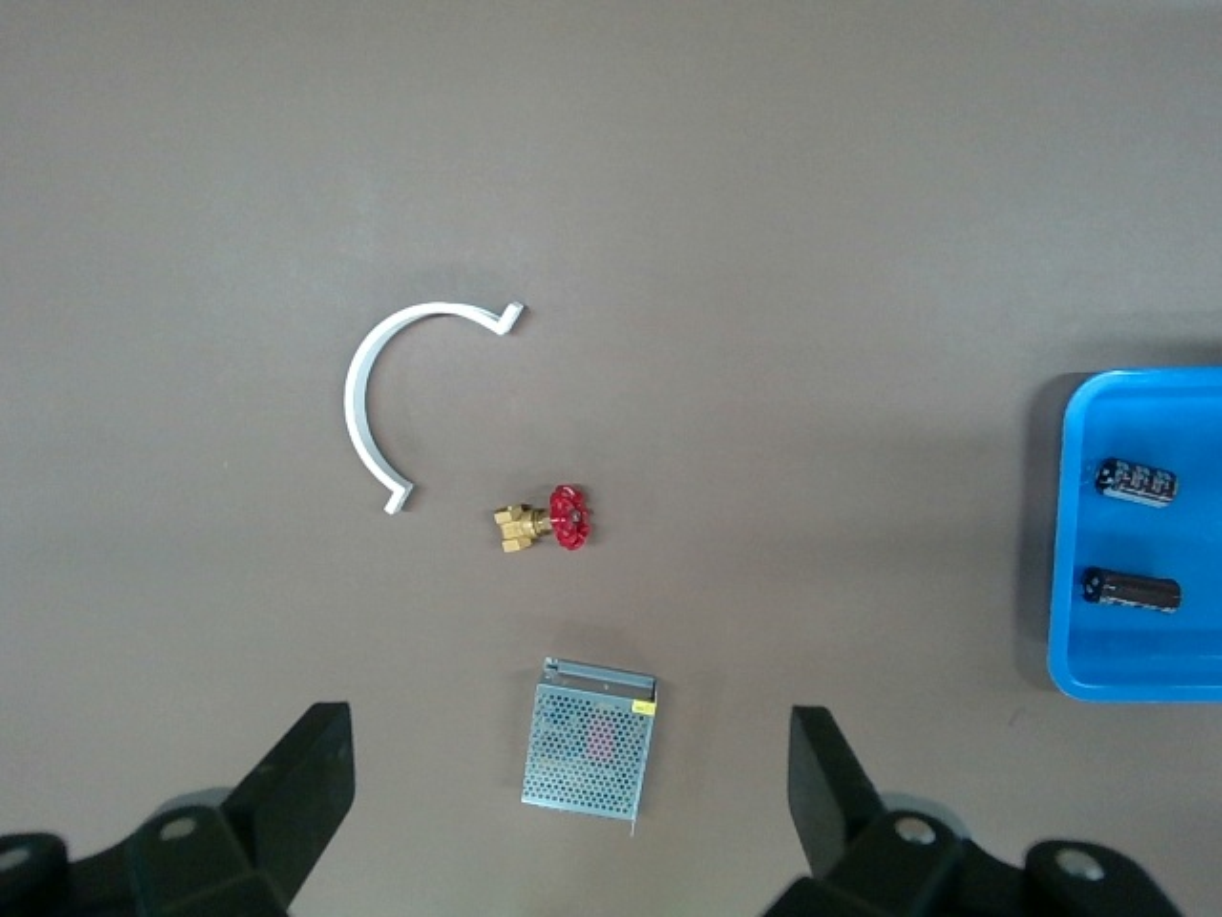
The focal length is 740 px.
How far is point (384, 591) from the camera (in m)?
0.64
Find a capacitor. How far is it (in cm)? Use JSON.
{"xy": [1104, 587], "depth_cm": 57.6}
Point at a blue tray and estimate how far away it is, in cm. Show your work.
Pixel: (1156, 419)
Opposite edges: (1135, 371), (1135, 700)
Size in the image = 700 - 371 = 329 px
Real size ≈ 26.2 cm
Depth = focal length · real size / size in the image = 740 · 26.2 / 329 = 58.9 cm
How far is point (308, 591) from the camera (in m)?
0.64
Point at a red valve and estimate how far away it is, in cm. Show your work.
Pixel: (569, 516)
Opposite edges: (565, 487), (574, 549)
Size in the image = √((574 - 565)² + (549 - 487)²) = 63 px
Real size ≈ 5.0 cm
Depth = focal length · real size / size in the image = 740 · 5.0 / 63 = 58.7 cm
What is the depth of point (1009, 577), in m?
0.61
